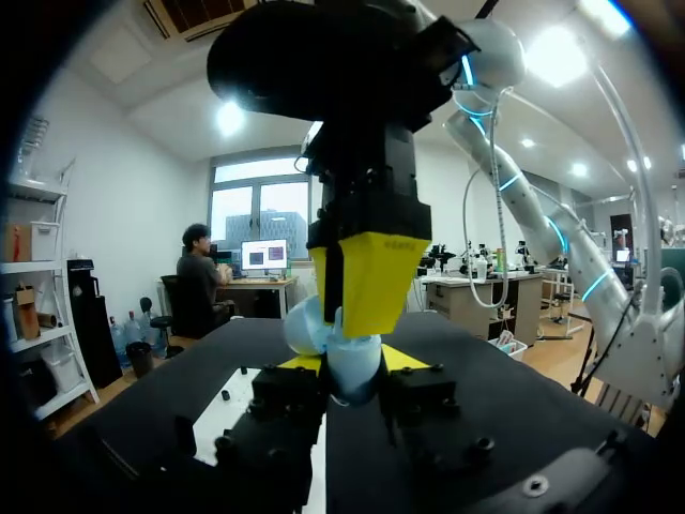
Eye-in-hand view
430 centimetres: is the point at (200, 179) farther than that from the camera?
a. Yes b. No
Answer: b
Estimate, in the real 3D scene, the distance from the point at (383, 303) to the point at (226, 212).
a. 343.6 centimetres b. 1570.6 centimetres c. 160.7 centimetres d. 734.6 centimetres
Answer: a
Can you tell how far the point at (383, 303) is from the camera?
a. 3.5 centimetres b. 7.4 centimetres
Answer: b
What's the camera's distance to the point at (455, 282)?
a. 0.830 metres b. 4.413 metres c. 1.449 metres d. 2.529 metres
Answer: c
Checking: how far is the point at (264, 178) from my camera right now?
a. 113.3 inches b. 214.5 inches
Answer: a
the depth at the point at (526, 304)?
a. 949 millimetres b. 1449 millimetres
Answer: b
